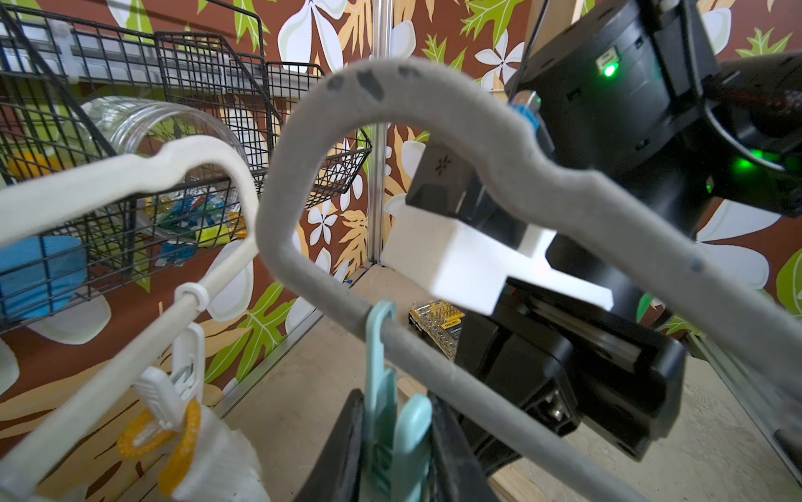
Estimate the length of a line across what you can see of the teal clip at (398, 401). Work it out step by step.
Real size ≈ 1.8 cm
Edges: (364, 400), (430, 403)
Apparent size = √((430 - 364)² + (403 - 400)²) = 66 px
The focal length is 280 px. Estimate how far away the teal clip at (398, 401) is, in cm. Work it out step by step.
Depth = focal length · real size / apparent size = 280 · 1.8 / 66 = 7.6 cm
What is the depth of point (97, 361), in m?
0.266
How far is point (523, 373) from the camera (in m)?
0.113
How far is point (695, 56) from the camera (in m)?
0.108
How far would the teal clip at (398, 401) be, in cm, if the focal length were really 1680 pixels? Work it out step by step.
Depth = focal length · real size / apparent size = 1680 · 1.8 / 66 = 45.8 cm
